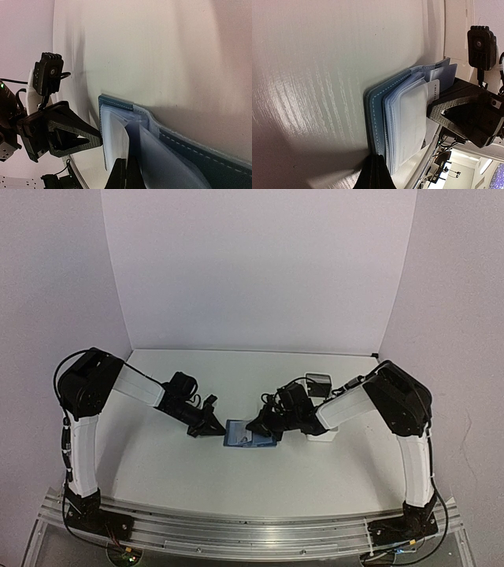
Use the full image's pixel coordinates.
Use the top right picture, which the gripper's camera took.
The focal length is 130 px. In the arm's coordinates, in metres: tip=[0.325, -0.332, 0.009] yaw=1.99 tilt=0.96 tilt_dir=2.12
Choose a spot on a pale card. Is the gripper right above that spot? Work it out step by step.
Pale card: pixel (434, 91)
Where the gripper would land: (369, 159)
Error right in the picture ≈ 0.074 m
Error up in the picture ≈ 0.039 m
Picture right, in the arm's axes = (cos(yaw), sin(yaw)) = (cos(1.99), sin(1.99)) = (-0.407, 0.913)
Picture up, in the arm's axes = (-sin(yaw), cos(yaw)) = (-0.913, -0.407)
Move = error right * picture right + error up * picture up = 0.074 * (-0.407, 0.913) + 0.039 * (-0.913, -0.407) = (-0.066, 0.052) m
Target = tip + move = (0.325, -0.332) + (-0.066, 0.052) = (0.259, -0.280) m
Length of the move = sqrt((-0.066)^2 + 0.052^2) = 0.084 m
Lined up (within 0.02 m)? 0.084 >= 0.02, so no
